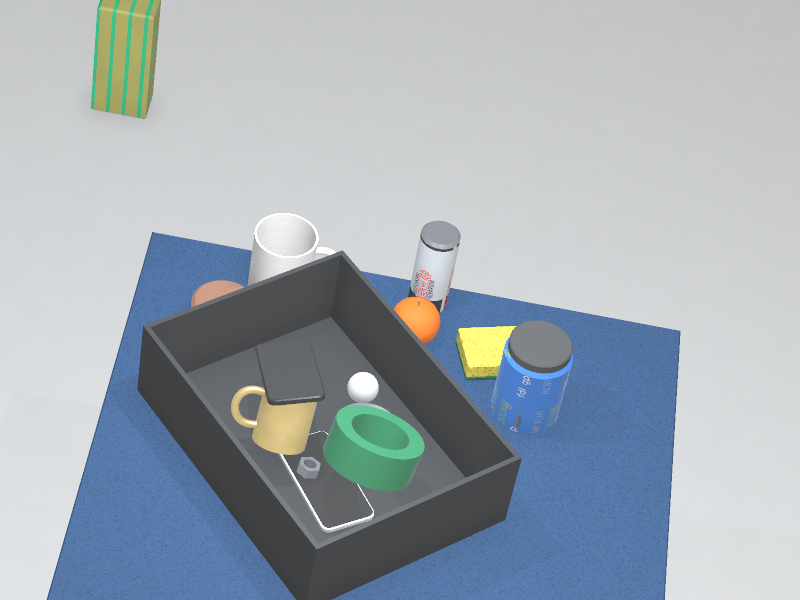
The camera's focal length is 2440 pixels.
**Is the spot at (688, 494) or is the can seen at (435, 263) the farther one from the camera?
a. the can seen at (435, 263) b. the spot at (688, 494)**
b

**Let me know the depth of the phone seen at (289, 372).
a. 9.9 ft b. 5.3 ft**
a

**distance the can seen at (435, 263) and the phone seen at (289, 372)
a. 2.1 ft b. 1.0 ft**
b

